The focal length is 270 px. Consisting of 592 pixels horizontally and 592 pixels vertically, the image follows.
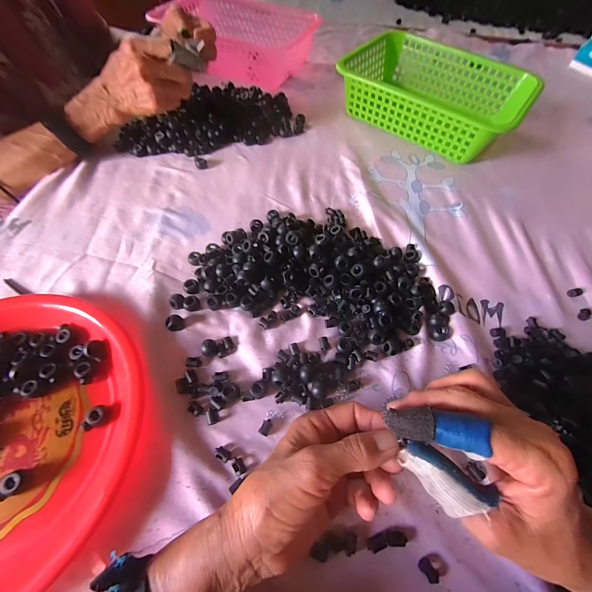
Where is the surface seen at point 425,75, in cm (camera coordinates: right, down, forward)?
(25.1, -42.7, 52.8)

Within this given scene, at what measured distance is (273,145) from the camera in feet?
1.517

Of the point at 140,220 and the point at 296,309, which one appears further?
the point at 140,220

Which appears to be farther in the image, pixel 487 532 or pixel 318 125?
pixel 318 125

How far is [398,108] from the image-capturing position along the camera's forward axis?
0.440 m

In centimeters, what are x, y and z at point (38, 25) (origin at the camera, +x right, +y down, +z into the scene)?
(-41.0, -43.1, 43.5)

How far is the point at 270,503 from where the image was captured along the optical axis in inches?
6.46

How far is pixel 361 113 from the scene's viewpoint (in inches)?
19.17

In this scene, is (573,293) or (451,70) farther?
(451,70)

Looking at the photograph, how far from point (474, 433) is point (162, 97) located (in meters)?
0.488

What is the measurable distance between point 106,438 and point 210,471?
0.331ft

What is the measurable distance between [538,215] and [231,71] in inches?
23.34

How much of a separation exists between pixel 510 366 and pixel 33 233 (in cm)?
58.3

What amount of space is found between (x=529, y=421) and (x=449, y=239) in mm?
266

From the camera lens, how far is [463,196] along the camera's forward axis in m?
0.423

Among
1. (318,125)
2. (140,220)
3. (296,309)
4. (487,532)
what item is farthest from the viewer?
(318,125)

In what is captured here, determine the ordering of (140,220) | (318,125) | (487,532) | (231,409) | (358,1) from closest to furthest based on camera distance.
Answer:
1. (487,532)
2. (231,409)
3. (140,220)
4. (318,125)
5. (358,1)

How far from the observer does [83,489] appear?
0.744ft

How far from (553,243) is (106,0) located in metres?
1.746

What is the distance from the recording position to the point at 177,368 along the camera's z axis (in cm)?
27.9

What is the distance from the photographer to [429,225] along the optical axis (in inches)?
15.33

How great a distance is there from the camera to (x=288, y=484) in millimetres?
167

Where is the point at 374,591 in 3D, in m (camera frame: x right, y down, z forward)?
(0.059, 0.222, 0.205)
